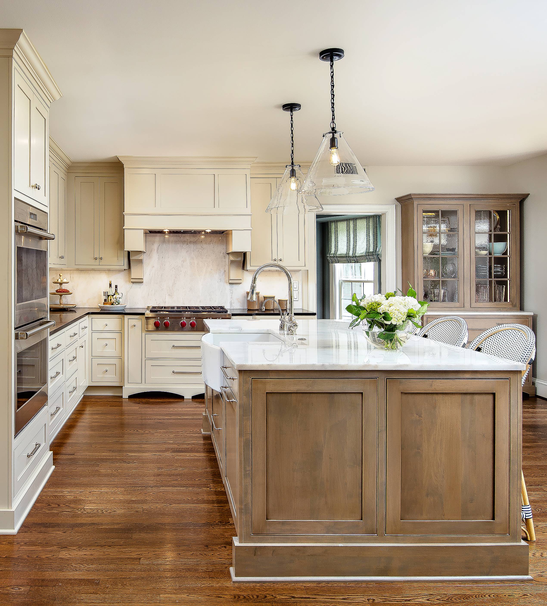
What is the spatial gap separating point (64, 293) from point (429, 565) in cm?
456

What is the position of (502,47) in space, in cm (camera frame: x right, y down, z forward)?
(129, -144, 281)

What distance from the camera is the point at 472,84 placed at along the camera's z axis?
3340mm

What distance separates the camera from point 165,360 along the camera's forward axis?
514cm

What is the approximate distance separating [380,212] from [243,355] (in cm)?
405

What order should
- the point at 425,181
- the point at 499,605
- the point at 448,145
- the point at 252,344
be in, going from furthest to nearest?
the point at 425,181
the point at 448,145
the point at 252,344
the point at 499,605

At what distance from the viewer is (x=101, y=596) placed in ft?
6.11

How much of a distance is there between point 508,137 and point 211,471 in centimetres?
388

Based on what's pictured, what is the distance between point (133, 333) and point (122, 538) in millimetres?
3031

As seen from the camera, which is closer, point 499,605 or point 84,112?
point 499,605

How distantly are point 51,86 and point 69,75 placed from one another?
136 millimetres

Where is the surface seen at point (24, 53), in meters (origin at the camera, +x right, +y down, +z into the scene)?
(-1.30, -1.30, 2.61)

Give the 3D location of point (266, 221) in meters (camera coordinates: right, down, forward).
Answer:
(-0.07, -0.90, 5.51)

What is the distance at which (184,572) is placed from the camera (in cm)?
202

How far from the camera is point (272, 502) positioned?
2.01 meters

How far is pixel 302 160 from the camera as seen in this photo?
5473mm

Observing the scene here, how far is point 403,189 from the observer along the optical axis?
572cm

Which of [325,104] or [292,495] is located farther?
[325,104]

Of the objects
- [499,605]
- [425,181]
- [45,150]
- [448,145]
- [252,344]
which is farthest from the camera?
[425,181]

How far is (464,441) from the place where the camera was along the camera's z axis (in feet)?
6.64

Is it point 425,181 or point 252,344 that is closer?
point 252,344

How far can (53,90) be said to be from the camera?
10.5 feet

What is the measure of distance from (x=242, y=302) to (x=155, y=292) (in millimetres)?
997
